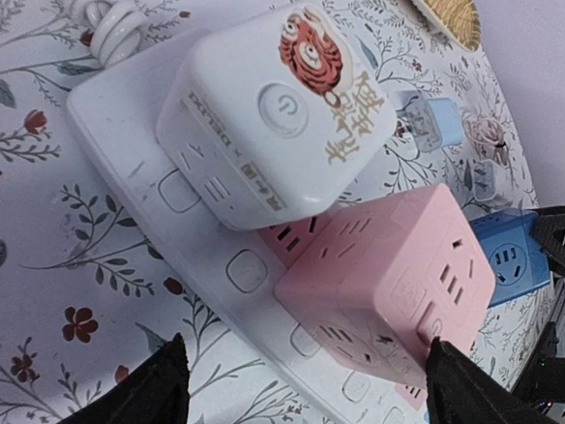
**Knock the white cube at (276, 112) into the pink cube at (387, 287): which way does the pink cube at (387, 287) go on camera, left or right?**
Right

**A scan reads the image's pixels row by row starting from the bottom. Which does it reach first, the pink cube at (387, 287) or the white cube at (276, 112)?**
The pink cube

**Were the wrist camera rolled upside down about its lens axis, would the white cube at (276, 112) show up to the right or left of the pink cube at (387, 287)?**
Right

